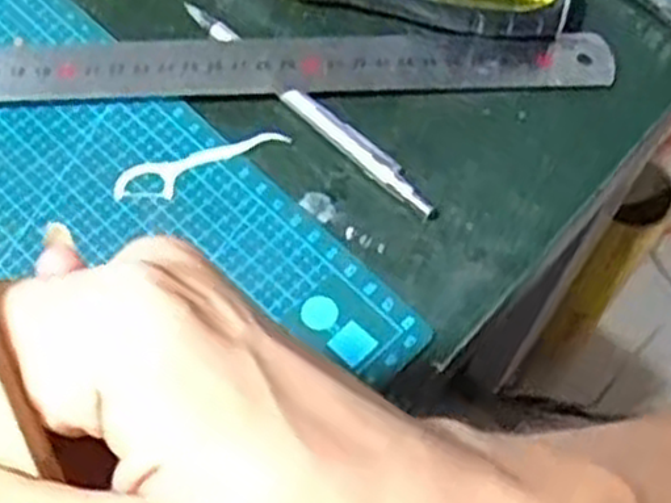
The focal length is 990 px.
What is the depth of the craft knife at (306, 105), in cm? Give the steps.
Opposite edges: (184, 8), (435, 214)
Physical span across the line of sight: about 13.4 cm
Span in pixels = sqrt((435 - 184)^2 + (214 - 8)^2) = 325 px
Depth = focal length * physical span / span in pixels = 990 * 13.4 / 325 = 40.8 cm
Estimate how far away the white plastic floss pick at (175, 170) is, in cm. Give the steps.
Opposite edges: (113, 188), (289, 143)
Physical span across the line of sight: about 7.3 cm
Span in pixels = sqrt((289 - 113)^2 + (188 - 143)^2) = 182 px
Depth = focal length * physical span / span in pixels = 990 * 7.3 / 182 = 39.7 cm
